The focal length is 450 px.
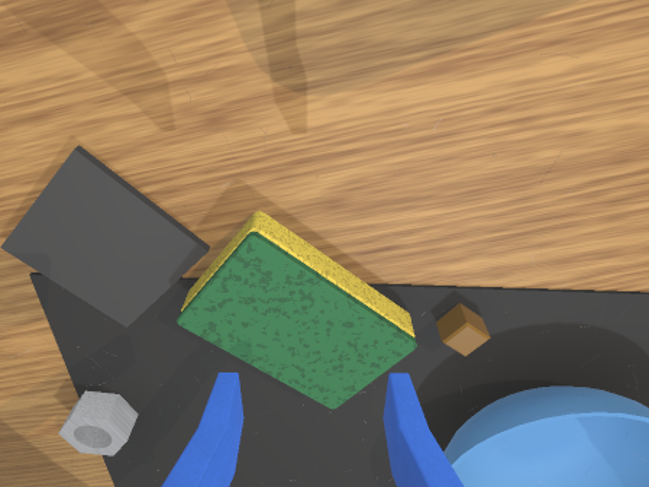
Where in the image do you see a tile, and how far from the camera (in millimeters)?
[103,239], 223 millimeters

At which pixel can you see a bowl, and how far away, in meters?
[572, 452], 0.316 meters

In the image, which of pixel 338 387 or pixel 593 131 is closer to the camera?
pixel 593 131

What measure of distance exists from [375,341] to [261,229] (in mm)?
83

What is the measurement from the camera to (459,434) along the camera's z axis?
26.6 cm

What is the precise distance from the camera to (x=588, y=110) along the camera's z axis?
7.68 inches

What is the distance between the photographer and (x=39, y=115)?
19.7cm

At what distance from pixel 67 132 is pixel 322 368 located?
0.560 ft

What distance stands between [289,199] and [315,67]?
6.2cm

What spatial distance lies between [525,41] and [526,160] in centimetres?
5.2

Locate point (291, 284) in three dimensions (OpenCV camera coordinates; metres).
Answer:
(-0.016, 0.020, 0.211)

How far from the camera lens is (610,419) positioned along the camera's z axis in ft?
0.95

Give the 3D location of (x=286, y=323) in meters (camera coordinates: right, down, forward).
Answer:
(-0.019, 0.041, 0.224)

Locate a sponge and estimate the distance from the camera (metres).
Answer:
(296, 315), 0.221 metres

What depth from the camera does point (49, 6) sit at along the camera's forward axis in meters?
0.17

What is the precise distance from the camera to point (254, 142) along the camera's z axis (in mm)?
203

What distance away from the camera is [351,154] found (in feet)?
0.68

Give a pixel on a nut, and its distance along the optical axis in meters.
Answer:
(103, 416), 0.278 meters

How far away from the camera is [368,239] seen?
0.23 metres

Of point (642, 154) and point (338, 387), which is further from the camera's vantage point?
point (338, 387)

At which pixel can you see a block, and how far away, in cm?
[462, 329], 23.6 cm
